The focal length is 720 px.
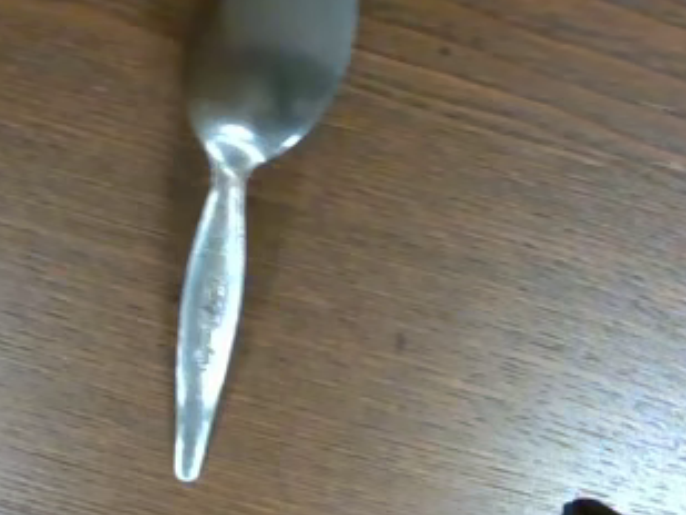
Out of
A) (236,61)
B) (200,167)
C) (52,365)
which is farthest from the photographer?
(52,365)

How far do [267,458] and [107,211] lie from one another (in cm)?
7.1

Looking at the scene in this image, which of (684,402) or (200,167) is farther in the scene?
(684,402)

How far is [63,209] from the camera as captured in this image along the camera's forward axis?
147 millimetres

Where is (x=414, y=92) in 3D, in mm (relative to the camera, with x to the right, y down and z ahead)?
(13, -30, 136)

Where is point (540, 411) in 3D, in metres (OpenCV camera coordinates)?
(0.044, 0.035, 0.166)

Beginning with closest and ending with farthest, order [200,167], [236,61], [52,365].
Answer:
1. [236,61]
2. [200,167]
3. [52,365]

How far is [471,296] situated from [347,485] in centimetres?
5.9

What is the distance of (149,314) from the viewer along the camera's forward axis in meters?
0.157

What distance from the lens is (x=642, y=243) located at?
0.485 ft

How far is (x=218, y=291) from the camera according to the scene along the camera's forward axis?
0.143 metres

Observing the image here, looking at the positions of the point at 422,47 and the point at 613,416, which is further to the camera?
the point at 613,416

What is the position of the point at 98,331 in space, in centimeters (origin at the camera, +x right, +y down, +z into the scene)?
(-5.6, 1.7, 16.0)

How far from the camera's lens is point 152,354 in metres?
0.162

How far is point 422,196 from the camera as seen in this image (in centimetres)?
14.5

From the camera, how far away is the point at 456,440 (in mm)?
170

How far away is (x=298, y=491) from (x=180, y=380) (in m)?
0.045

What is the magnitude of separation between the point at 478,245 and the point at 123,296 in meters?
0.077

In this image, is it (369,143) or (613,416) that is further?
(613,416)

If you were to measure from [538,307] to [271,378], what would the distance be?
6.0cm

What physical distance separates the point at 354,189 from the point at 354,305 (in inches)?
1.02

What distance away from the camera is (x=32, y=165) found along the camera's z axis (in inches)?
5.64

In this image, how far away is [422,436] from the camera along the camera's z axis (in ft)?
0.557
